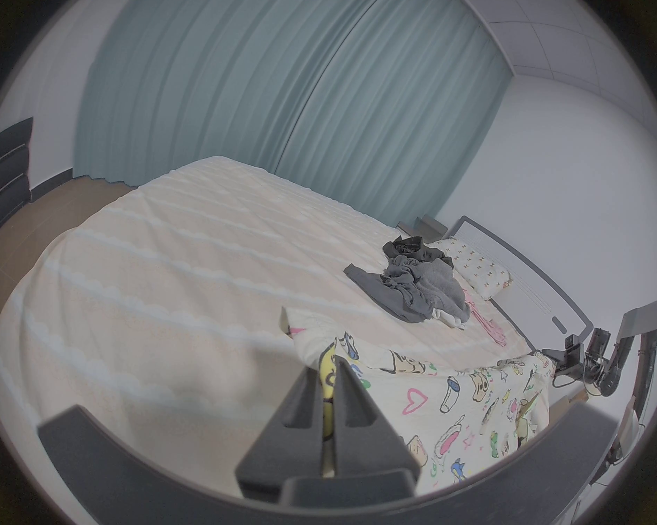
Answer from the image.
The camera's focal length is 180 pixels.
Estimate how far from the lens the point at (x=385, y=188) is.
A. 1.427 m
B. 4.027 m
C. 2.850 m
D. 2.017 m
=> A
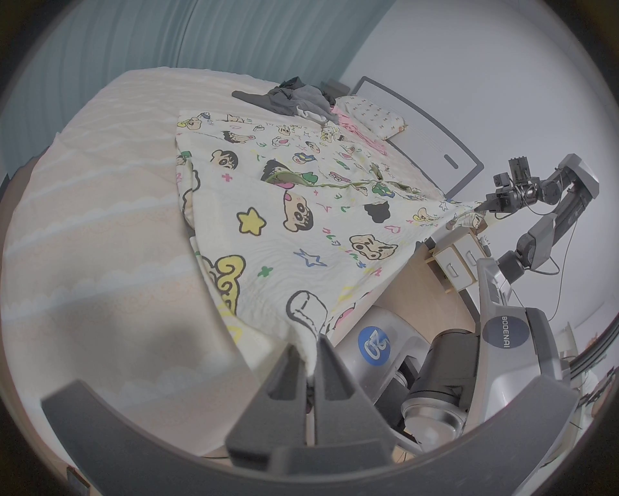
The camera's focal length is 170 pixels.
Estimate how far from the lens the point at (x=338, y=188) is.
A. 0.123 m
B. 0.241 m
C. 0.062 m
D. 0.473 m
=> B
